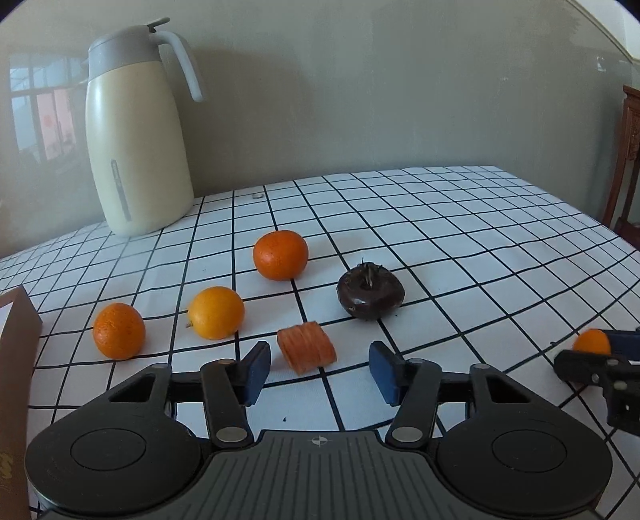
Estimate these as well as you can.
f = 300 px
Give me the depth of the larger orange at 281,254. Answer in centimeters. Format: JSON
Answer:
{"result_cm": 22.3}
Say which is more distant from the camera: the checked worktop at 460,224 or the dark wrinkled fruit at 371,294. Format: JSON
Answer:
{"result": "checked worktop"}
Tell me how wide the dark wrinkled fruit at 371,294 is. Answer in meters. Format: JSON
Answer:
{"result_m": 0.040}
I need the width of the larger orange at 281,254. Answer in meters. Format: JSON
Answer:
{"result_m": 0.044}
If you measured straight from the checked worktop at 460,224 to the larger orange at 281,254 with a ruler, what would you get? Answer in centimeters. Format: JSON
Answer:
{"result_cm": 21.5}
